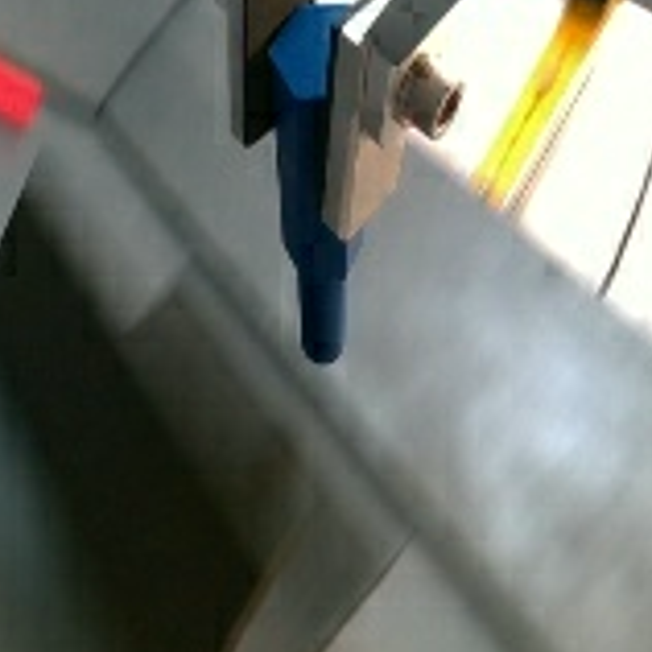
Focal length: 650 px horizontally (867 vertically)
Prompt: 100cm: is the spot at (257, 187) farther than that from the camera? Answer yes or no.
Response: no

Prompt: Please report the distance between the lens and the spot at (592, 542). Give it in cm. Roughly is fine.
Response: 36cm

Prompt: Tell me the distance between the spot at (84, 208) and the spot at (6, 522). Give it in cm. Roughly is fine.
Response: 23cm

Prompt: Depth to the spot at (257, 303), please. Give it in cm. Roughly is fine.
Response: 43cm

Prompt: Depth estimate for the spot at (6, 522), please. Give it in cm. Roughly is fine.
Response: 16cm

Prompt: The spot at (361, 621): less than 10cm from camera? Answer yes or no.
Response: no

